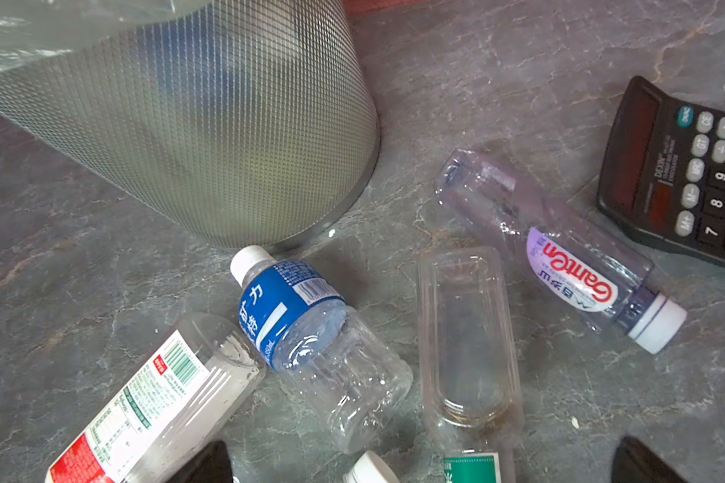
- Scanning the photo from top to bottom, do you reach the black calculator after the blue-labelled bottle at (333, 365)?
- no
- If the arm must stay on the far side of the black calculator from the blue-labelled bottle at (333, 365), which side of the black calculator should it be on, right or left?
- right
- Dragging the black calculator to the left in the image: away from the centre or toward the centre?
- toward the centre
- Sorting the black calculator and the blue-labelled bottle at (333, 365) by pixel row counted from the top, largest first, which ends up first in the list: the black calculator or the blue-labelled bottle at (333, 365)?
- the blue-labelled bottle
